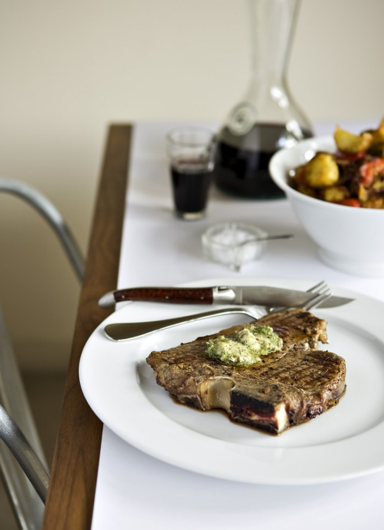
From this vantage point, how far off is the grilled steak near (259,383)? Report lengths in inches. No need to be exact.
Approx. 28 inches.

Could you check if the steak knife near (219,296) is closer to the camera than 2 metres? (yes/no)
Yes.

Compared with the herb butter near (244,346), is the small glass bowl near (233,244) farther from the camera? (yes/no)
Yes.

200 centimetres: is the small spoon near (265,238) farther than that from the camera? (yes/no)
No.

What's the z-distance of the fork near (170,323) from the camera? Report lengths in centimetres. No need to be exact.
Approx. 82 centimetres.

